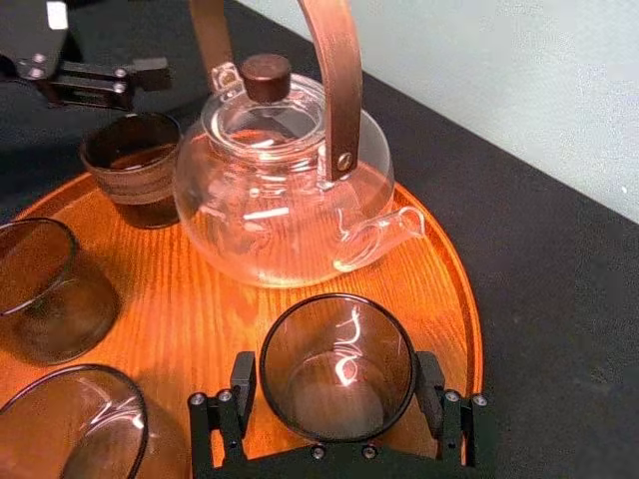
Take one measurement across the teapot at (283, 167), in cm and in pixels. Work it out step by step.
Physical size ≈ 13.0 cm
Endpoints: (245, 61), (324, 280)
Apparent size = √((324 - 245)² + (280 - 61)²) = 233 px
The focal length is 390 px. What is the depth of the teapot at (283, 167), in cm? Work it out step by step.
Depth = focal length × physical size / apparent size = 390 × 13.0 / 233 = 21.8 cm
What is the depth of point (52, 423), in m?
0.180
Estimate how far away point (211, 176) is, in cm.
22.5
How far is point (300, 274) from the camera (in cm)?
23.6
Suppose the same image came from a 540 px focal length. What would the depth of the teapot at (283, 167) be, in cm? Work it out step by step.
Depth = focal length × physical size / apparent size = 540 × 13.0 / 233 = 30.1 cm
